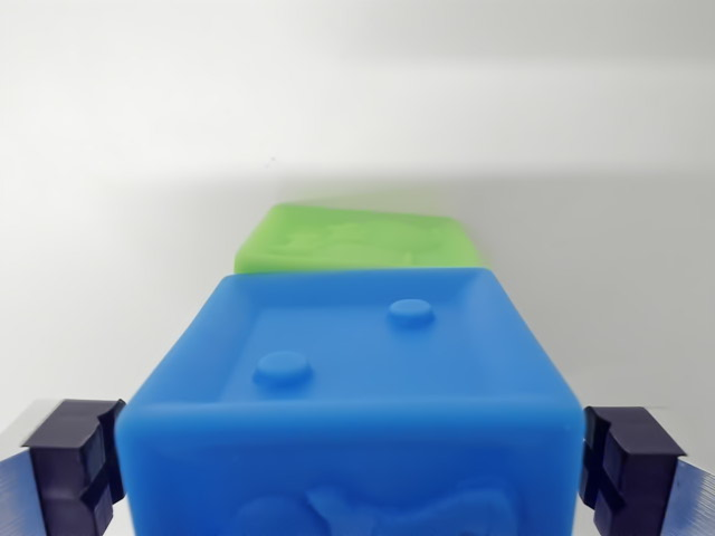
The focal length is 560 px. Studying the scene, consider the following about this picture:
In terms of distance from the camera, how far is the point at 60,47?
5.89 inches

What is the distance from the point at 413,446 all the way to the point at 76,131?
0.14 m

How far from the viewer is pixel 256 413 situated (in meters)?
0.07

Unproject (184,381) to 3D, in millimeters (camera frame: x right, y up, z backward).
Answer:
(-24, -15, -76)

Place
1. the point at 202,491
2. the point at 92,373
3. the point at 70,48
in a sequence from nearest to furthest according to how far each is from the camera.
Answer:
1. the point at 202,491
2. the point at 70,48
3. the point at 92,373

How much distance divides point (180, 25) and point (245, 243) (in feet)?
0.22

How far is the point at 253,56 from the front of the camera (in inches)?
5.91

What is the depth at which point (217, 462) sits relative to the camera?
2.76 inches

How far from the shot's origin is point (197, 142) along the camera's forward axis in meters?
0.16

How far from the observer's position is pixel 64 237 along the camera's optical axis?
0.539 feet

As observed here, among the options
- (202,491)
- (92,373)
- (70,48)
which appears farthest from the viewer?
(92,373)

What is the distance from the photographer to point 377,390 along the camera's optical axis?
0.241 ft

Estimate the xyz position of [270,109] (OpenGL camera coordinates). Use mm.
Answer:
(-26, 43, -154)

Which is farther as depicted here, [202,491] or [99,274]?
[99,274]

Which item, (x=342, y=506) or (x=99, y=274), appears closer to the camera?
(x=342, y=506)

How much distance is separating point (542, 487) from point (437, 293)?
1.55 inches

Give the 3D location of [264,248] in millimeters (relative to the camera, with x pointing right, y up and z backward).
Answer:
(-22, 5, -121)

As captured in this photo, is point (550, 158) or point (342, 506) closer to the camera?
point (342, 506)

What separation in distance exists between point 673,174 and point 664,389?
0.219 ft

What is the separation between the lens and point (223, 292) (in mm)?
102

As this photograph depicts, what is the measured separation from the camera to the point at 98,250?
16.5 centimetres

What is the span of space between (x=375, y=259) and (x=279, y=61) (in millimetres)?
66

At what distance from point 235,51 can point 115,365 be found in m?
0.10
